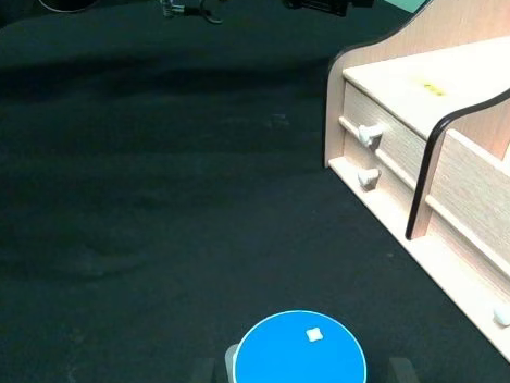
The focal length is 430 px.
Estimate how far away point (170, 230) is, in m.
0.314
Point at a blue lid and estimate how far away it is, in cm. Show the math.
Position in the image: (300, 374)
Endpoints: (235, 369), (365, 369)
Size in pixels = 365 - 235 = 130 px
Physical size ≈ 4.9 cm
Depth = focal length × physical size / size in pixels = 430 × 4.9 / 130 = 16.2 cm
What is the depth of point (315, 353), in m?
0.162
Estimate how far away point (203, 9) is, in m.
0.369
